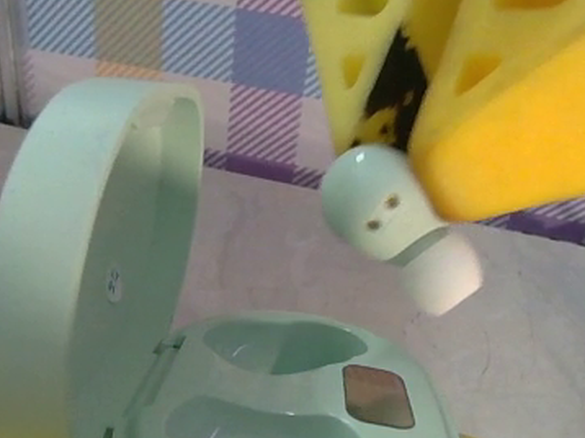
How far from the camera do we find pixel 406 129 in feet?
0.310

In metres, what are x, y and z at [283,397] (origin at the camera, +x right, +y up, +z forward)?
(-0.001, -0.022, 0.077)

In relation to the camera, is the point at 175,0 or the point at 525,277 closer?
the point at 525,277

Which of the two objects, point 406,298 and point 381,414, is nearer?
point 381,414

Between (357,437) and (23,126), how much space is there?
2.841ft

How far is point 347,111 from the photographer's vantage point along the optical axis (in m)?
0.093

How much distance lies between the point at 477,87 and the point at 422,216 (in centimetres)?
1.8

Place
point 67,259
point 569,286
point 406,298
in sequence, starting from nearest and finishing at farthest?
1. point 67,259
2. point 406,298
3. point 569,286

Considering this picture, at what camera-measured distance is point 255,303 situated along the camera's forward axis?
20.77 inches

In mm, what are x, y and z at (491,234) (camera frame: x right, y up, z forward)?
(207, -17, 671)

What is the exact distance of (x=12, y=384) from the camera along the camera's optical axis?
57mm

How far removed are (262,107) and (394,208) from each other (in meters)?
0.704

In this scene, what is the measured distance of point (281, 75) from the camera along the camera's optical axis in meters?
0.749

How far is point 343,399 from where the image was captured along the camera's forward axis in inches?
3.05

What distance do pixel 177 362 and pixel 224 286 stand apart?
1.519ft

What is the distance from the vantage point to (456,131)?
79 millimetres

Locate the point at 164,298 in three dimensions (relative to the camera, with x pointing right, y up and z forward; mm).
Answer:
(-19, -12, 93)

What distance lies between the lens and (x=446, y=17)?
9.7cm

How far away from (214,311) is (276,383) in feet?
1.438

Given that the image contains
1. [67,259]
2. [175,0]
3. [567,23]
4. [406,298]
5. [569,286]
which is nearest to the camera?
[67,259]

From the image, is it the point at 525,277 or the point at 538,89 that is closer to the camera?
the point at 538,89

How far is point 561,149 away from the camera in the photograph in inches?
3.21

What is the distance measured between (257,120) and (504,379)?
17.17 inches
